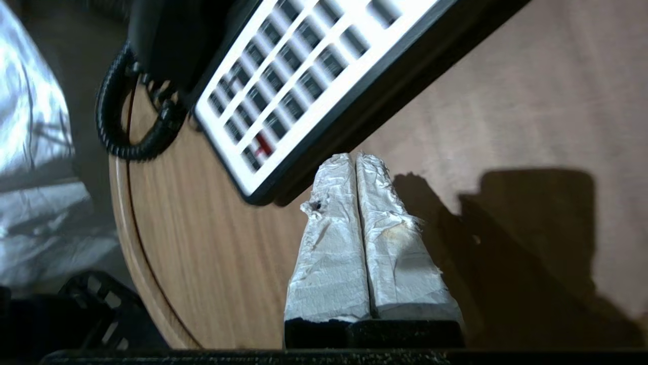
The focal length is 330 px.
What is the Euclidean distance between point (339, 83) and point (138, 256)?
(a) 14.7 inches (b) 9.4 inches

(b) 9.4 inches

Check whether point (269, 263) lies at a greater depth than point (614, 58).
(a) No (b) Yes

(b) Yes

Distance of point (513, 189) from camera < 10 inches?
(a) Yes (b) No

(a) Yes

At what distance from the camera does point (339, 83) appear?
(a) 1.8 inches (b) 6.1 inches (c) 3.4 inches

(b) 6.1 inches

